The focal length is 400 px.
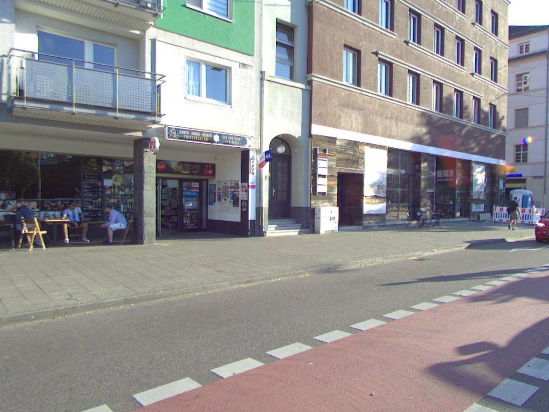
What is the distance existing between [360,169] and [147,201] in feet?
33.1

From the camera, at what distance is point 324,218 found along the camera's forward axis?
1643 centimetres

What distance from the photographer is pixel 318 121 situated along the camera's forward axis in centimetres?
1661

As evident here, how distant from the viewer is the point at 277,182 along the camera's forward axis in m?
16.4

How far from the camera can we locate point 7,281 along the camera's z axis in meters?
6.91

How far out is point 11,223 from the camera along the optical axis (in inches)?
412

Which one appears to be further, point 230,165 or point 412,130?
point 412,130

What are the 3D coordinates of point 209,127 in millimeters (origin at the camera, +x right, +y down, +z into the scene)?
(-2132, -2491, 13168)

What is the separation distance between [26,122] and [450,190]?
2353 cm

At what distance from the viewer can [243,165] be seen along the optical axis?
14717 millimetres

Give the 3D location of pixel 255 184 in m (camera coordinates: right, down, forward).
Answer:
(-0.71, -0.77, 14.74)

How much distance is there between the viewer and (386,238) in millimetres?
14409

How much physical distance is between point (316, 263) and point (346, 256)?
1412mm

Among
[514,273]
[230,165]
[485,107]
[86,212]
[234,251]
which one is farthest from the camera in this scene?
[485,107]

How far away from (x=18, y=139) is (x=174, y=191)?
6969 millimetres

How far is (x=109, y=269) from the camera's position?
318 inches

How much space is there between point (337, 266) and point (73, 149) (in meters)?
9.29

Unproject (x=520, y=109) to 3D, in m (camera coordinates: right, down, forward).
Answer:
(24.39, -9.23, 40.07)

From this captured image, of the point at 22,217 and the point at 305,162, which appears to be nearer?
the point at 22,217

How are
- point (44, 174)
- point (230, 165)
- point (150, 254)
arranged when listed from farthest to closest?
point (44, 174), point (230, 165), point (150, 254)

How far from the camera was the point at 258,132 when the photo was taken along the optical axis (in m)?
14.5

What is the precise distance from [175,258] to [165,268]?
133 cm

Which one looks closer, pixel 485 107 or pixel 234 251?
pixel 234 251
